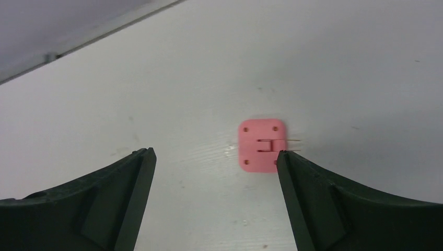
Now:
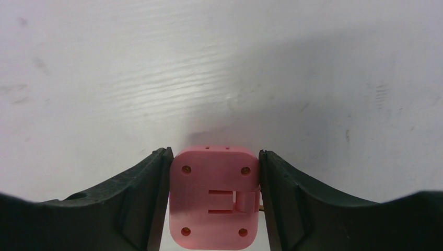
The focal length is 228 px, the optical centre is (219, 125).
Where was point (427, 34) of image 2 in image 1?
[324, 111]
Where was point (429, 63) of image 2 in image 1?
[330, 125]
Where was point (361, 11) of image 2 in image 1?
[288, 102]
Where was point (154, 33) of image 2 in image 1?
[190, 120]
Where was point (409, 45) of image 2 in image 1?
[317, 117]
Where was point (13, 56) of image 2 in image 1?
[128, 134]
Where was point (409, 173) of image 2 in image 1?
hidden
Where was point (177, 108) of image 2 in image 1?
[200, 156]
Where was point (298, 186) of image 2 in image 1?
on the gripper
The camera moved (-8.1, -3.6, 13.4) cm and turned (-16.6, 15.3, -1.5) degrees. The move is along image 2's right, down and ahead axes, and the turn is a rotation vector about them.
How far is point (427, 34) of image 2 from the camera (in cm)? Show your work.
Same point in image 1: (324, 111)
Lens distortion: small
With the camera's turn undone = (324, 111) rotated by (16.6, -15.3, 1.5) degrees = (262, 47)
Shift in x = 262 - 427 = -165 px
Pixels from centre = 262 - 219 = 43 px
Depth = (focal length * move right - pixels from centre * move ahead) / shift = (228 * (-8.1) - 43 * 13.4) / (-165) = (-1846.8 - 576.2) / (-165) = -2423 / (-165) = 14.7 cm
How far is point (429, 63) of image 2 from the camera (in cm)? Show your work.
Same point in image 1: (330, 125)
Lens distortion: small
With the camera's turn undone = (330, 125) rotated by (16.6, -15.3, 1.5) degrees = (265, 62)
Shift in x = 265 - 429 = -164 px
Pixels from centre = 265 - 219 = 46 px
Depth = (focal length * move right - pixels from centre * move ahead) / shift = (228 * (-8.1) - 46 * 13.4) / (-164) = (-1846.8 - 616.4) / (-164) = -2463.2 / (-164) = 15.0 cm
